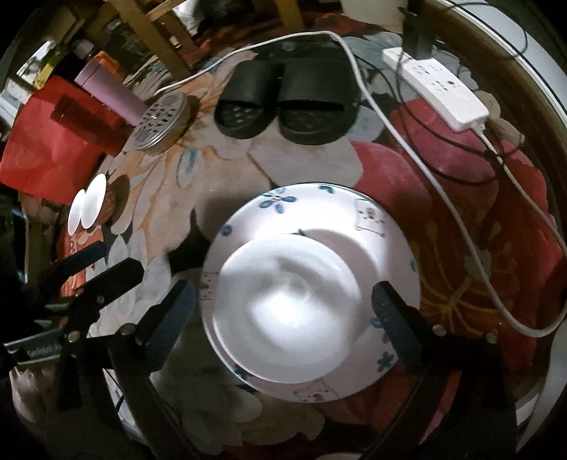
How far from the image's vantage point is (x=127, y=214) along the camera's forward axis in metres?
0.33

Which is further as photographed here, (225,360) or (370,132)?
(370,132)

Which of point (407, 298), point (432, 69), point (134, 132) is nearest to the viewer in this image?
point (407, 298)

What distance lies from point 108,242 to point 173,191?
0.650 ft

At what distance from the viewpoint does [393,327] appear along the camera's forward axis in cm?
8.0

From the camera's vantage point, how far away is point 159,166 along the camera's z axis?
0.33 m

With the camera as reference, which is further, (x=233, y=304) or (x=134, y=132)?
(x=134, y=132)

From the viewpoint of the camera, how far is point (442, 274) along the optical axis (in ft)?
0.58

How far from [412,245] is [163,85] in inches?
24.82

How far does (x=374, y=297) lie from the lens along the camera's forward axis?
0.344 ft

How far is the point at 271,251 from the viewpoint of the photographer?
15.6 cm

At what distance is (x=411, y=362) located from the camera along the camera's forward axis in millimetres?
60

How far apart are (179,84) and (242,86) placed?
272 millimetres

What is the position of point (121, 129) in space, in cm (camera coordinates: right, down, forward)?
(-43.4, -26.2, 43.4)

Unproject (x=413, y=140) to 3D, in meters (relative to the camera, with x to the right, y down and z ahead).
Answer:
(0.167, -0.106, 0.221)

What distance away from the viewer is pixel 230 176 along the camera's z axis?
279 mm

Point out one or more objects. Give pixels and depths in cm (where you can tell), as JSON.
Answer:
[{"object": "power strip", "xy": [436, 92], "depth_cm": 19.8}, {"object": "large white plate", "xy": [319, 212], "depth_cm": 19.4}, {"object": "small white plate", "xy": [287, 311]}]

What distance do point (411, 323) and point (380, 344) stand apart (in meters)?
0.10
